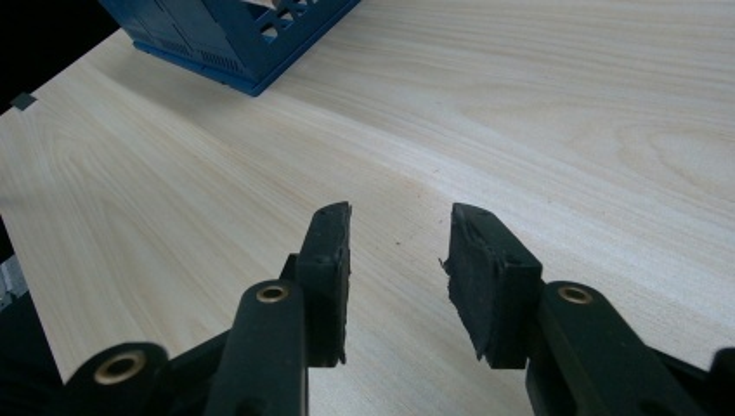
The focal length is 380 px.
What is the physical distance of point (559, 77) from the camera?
0.674 ft

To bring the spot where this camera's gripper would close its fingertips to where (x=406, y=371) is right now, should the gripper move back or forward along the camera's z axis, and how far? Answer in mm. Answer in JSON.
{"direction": "forward", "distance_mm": 33}

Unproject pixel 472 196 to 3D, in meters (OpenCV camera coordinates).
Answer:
(0.051, -0.006, 0.180)

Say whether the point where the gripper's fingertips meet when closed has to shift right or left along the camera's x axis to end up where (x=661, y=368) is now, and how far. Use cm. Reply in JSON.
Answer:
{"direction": "right", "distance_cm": 3.3}

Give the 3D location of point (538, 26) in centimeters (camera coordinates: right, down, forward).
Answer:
(10.8, -11.4, 23.4)

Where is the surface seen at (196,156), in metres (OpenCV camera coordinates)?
(-0.121, -0.037, 0.267)

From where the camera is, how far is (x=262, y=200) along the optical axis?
0.222 metres

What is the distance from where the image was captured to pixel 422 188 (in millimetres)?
192

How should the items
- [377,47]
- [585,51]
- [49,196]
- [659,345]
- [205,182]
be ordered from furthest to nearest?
[49,196] → [377,47] → [205,182] → [585,51] → [659,345]

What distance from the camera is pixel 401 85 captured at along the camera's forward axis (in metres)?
0.243

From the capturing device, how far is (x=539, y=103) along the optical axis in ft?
0.653

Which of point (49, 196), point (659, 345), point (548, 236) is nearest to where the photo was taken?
point (659, 345)

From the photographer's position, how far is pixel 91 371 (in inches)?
2.20

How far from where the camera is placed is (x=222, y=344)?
6.8cm

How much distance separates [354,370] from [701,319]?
0.405 feet

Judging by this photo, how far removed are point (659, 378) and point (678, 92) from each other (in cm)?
18.3

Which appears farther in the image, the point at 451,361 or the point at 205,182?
the point at 205,182

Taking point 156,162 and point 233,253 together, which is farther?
point 156,162

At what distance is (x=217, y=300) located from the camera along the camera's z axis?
0.192 metres

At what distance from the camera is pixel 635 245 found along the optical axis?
145 mm

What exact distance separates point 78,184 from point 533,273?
344 mm

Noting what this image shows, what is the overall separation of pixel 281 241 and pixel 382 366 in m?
0.086

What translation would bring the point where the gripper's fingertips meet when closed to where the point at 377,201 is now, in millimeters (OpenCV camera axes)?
(-3, -12, 84)

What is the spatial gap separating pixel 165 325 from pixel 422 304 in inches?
5.23

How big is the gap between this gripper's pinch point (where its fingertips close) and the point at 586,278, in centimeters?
8.5

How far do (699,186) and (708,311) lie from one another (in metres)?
0.053
